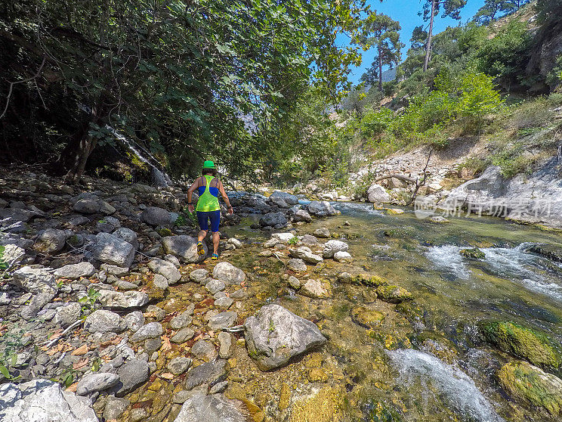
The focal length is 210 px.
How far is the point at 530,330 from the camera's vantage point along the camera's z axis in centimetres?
259

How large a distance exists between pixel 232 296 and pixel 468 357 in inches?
117

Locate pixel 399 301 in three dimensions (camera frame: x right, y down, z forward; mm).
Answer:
(1836, 1391, 3256)

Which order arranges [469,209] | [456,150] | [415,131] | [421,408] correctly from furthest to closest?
[415,131] → [456,150] → [469,209] → [421,408]

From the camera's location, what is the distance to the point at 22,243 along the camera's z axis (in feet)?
8.47

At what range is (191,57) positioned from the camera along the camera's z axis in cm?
362

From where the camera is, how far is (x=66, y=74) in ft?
10.5

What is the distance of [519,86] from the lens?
1736 cm

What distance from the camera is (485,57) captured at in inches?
736

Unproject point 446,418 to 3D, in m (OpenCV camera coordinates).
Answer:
(1.42, 1.77, 1.82)

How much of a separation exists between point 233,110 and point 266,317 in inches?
161

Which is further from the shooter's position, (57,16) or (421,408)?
(57,16)

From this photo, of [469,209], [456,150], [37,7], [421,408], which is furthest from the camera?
[456,150]

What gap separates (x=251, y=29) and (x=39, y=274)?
4486 mm

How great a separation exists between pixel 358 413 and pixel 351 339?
0.78 meters

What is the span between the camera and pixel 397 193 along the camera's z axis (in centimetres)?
1311

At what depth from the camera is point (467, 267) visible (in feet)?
14.9

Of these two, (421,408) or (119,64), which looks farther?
(119,64)

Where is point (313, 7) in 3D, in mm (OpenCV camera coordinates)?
(569, -3644, 3588)

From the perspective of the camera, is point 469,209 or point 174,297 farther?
point 469,209

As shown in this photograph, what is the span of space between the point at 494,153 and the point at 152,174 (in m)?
17.7

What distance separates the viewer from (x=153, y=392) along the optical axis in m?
1.81

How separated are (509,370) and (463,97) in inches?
760
